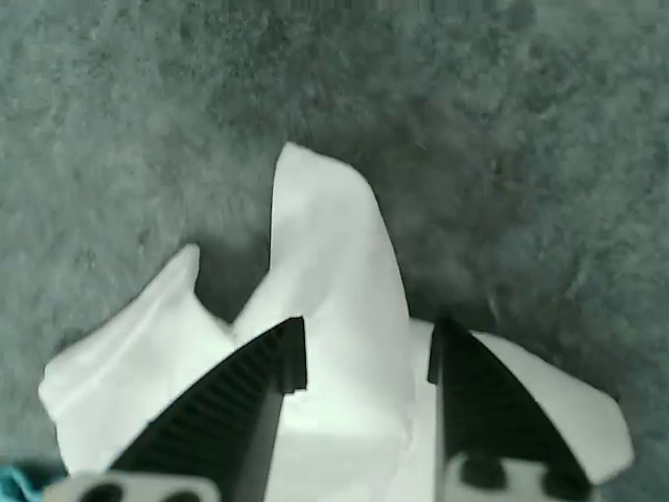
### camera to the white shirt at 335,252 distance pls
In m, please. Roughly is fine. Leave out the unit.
0.18

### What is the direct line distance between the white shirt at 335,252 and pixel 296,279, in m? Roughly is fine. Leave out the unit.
0.02

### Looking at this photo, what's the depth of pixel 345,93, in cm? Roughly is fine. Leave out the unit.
17

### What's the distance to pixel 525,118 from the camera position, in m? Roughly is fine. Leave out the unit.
0.17

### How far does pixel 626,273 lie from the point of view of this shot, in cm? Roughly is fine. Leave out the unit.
18

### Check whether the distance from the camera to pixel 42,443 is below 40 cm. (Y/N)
Y

